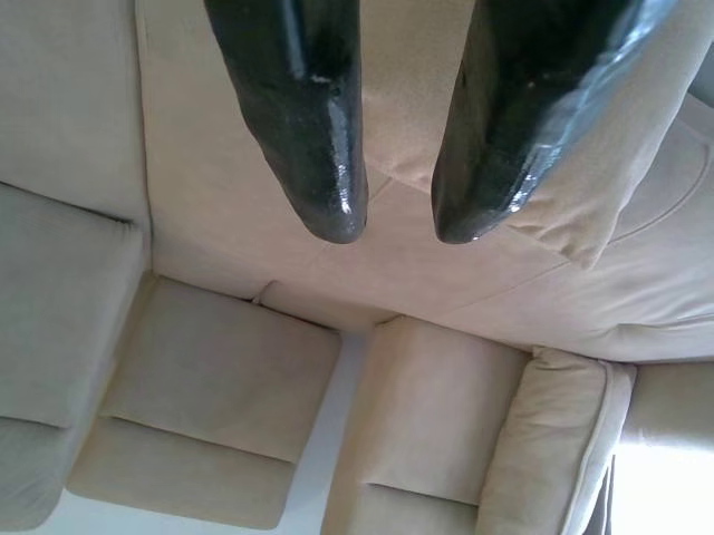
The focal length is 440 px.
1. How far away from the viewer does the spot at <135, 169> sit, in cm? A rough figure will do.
70
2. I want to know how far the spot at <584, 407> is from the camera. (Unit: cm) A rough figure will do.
97
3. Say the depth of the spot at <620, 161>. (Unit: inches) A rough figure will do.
12
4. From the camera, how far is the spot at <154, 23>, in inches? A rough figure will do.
17
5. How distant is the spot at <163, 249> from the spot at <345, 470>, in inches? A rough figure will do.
25
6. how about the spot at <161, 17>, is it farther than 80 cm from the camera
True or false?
False.
